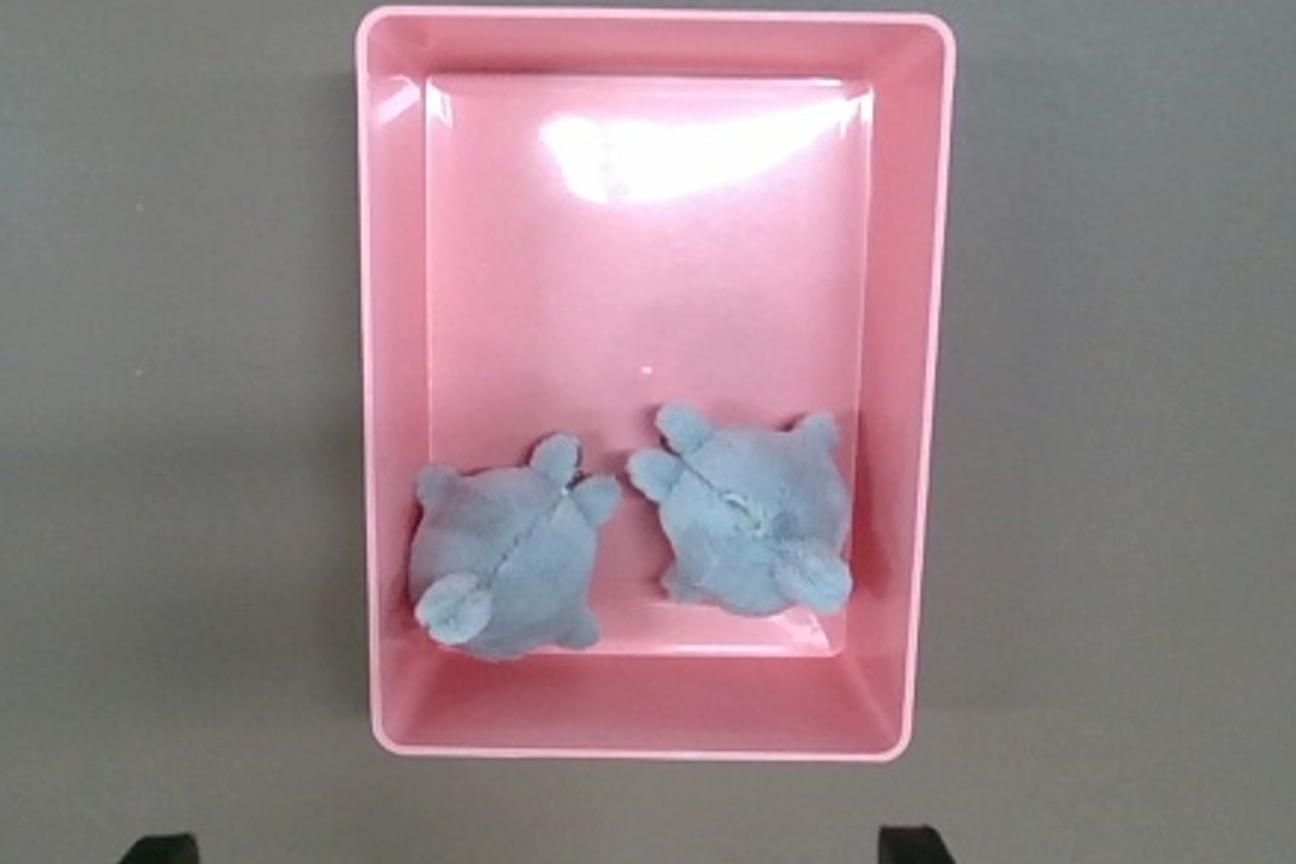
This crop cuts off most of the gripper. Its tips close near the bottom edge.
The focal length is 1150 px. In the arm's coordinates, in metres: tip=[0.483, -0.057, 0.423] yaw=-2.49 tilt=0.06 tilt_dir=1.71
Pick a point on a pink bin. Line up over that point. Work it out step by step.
Pink bin: pixel (658, 386)
Going straight down, the gripper lands at: (611, 410)
Error right in the image: about 0.024 m
Error up in the image: about 0.012 m
Image right, in the arm's axes = (cos(yaw), sin(yaw)) = (cos(-2.49), sin(-2.49)) = (-0.795, -0.606)
Image up, in the arm's axes = (-sin(yaw), cos(yaw)) = (0.606, -0.795)
Move = error right * image right + error up * image up = 0.024 * (-0.795, -0.606) + 0.012 * (0.606, -0.795) = (-0.012, -0.024) m
New position = tip + move = (0.483, -0.057) + (-0.012, -0.024) = (0.471, -0.081) m
Distance to move = sqrt((-0.012)^2 + (-0.024)^2) = 0.027 m
Already lined up (within 0.02 m)? 0.027 >= 0.02, so no
